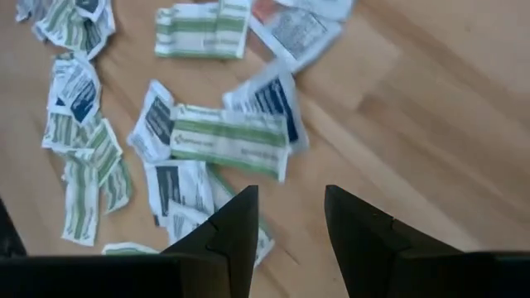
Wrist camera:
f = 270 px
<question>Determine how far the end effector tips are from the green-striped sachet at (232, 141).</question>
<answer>Something like 6.6 centimetres.</answer>
